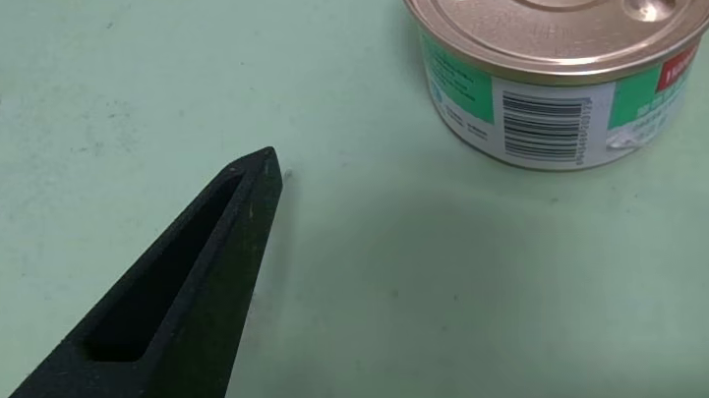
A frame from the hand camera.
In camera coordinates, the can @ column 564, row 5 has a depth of 0.111 m.
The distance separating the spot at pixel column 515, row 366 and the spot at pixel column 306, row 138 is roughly 0.076 m.
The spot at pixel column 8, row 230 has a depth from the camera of 0.165 m.
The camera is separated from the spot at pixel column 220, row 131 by 0.170 m.
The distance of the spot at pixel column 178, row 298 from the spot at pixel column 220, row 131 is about 0.082 m.
